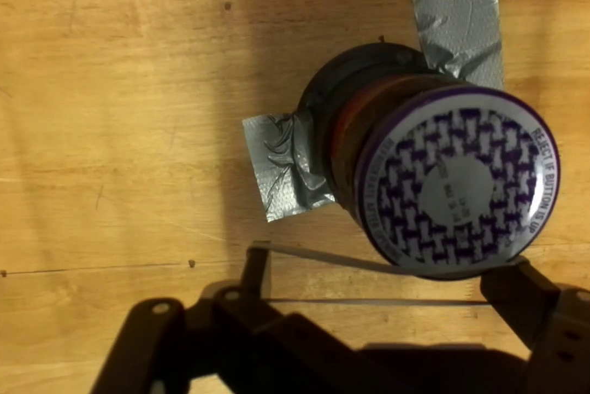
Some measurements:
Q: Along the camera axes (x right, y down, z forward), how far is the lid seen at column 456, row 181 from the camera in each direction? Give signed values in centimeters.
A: [5.0, -0.6, 13.0]
